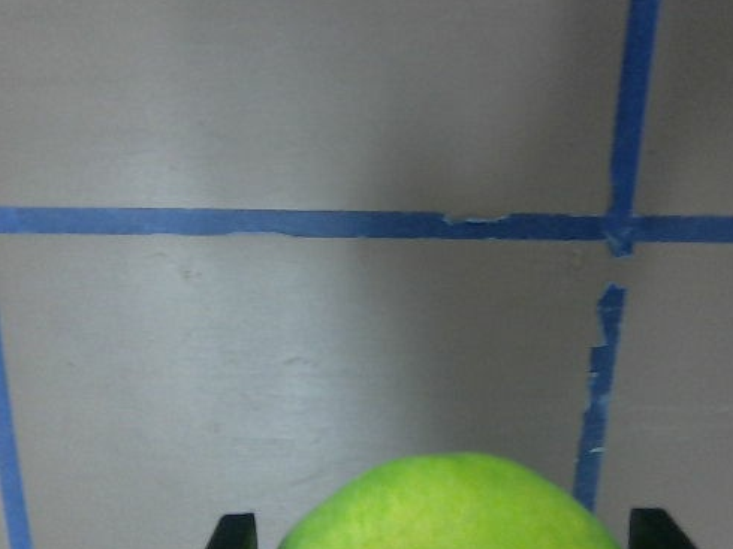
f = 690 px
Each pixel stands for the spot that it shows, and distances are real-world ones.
The spot at (274, 491) and the spot at (74, 319) sit about 10.8 cm from each other.
The scene depth at the spot at (274, 491) is 29.4 cm.
Seen from the camera, the spot at (208, 234) lies at a depth of 26.3 cm.
Out of the spot at (117, 418) and the spot at (12, 32), closest to the camera is the spot at (12, 32).
Relative to the camera, the spot at (74, 319) sits at a depth of 27.6 cm.
The estimated depth of the spot at (66, 97) from the camera is 25.1 cm.
Looking through the camera, the spot at (100, 192) is about 26.0 cm away.
